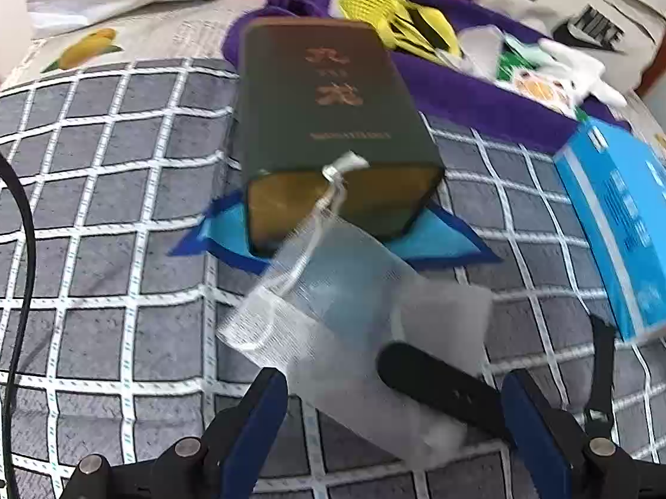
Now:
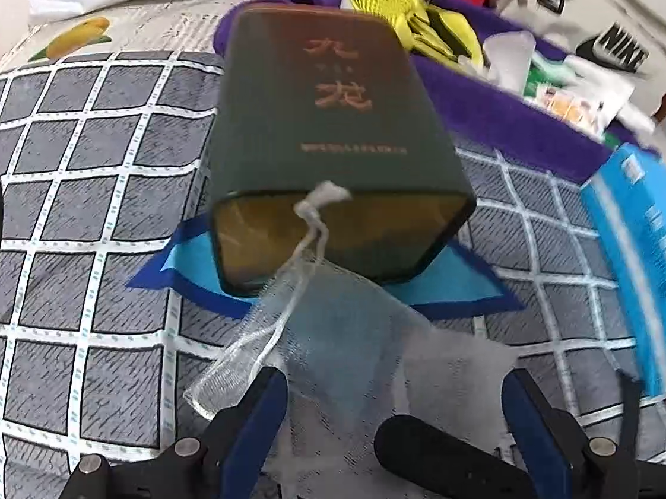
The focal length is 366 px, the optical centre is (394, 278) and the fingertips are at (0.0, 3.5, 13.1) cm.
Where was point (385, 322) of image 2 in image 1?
[383, 272]
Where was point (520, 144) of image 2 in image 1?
[495, 123]
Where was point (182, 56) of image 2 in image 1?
[194, 63]
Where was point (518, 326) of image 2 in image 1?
[495, 275]
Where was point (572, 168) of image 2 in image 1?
[543, 142]
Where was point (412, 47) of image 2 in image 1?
[394, 46]
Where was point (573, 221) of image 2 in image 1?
[545, 188]
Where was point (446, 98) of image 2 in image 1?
[427, 89]
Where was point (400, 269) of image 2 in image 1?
[391, 230]
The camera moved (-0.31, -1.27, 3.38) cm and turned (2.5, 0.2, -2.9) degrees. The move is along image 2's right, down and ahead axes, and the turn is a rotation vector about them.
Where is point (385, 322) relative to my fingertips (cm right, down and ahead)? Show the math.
Match in image 1: (383, 272)
Lens distortion: small
Without the rotation = (383, 272) rotated by (-2.5, -0.2, 2.9) degrees = (382, 287)
Parallax in y = 287 - 322 = -35 px
Pixels from centre = 287 - 278 = 9 px
Depth = (focal length · move down - pixels from centre · move ahead) / parallax = (366 · (-1.27) - 9 · 3.38) / (-35) = (-464.82 - 30.42) / (-35) = -495.24 / (-35) = 14.1 cm
Right of the camera = (x - centre x) · depth / focal length = (385 - 394) · 14.1 / 366 = -0.3 cm
Down from the camera = (y - centre y) · depth / focal length = (322 - 278) · 14.1 / 366 = 1.7 cm
From the fingertips = (right, down, depth) - fingertips = (-0.3, 1.7, 14.1) - (0.0, 3.5, 13.1) = (-0.3, -1.8, 1.0) cm
Between the fingers? maybe
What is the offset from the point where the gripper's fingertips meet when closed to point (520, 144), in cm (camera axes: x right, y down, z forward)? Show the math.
Match in image 1: (495, 123)
Lens distortion: large, but it has little effect on this depth
Without the rotation = (495, 123) rotated by (-2.5, -0.2, 2.9) degrees = (499, 147)
Parallax in x = 499 - 520 = -21 px
Pixels from centre = 499 - 394 = 105 px
Depth = (focal length · move right - pixels from centre · move ahead) / parallax = (366 · (-0.31) - 105 · 3.38) / (-21) = (-113.46 - 354.9) / (-21) = -468.36 / (-21) = 22.3 cm
Right of the camera ≈ 8.5 cm
Down from the camera ≈ -9.0 cm
From the fingertips = (right, down, depth) - fingertips = (8.5, -9.0, 22.3) - (0.0, 3.5, 13.1) = (8.5, -12.5, 9.2) cm
Between the fingers? no
